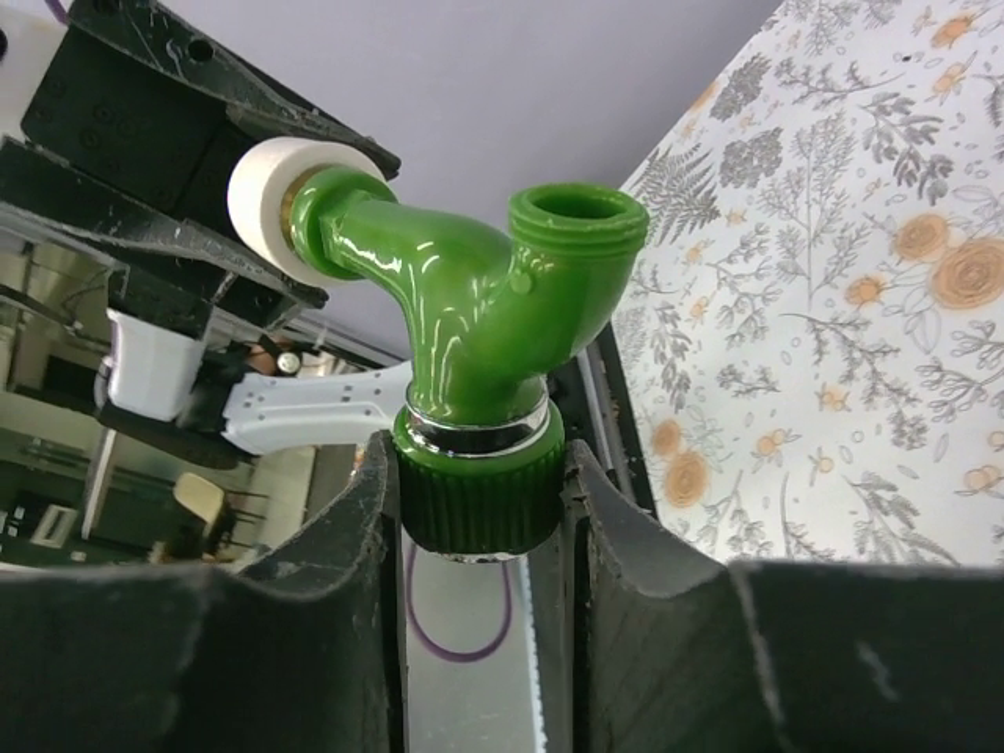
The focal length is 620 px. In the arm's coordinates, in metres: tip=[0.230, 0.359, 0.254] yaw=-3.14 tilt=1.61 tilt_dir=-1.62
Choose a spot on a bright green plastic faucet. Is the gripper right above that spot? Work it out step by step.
Bright green plastic faucet: pixel (499, 306)
Spot straight below the gripper: (963, 648)
Offset right in the image ≈ 0.046 m (as if seen from straight overhead; perspective puts the point's pixel left of the landing spot)
Offset up in the image ≈ -0.011 m (as if seen from straight overhead; perspective puts the point's pixel above the landing spot)
Image right, in the arm's axes = (cos(yaw), sin(yaw)) = (cos(-3.14), sin(-3.14)) = (-1.000, -0.002)
Image up, in the arm's axes = (-sin(yaw), cos(yaw)) = (0.002, -1.000)
Move = offset right × image right + offset up × image up = 0.046 × (-1.000, -0.002) + (-0.011) × (0.002, -1.000) = (-0.046, 0.011) m
Target = tip + move = (0.230, 0.359) + (-0.046, 0.011) = (0.184, 0.370) m
Distance to move = √((-0.046)² + 0.011²) = 0.047 m
Lined up (within 0.02 m)? 0.047 ≥ 0.02, so no
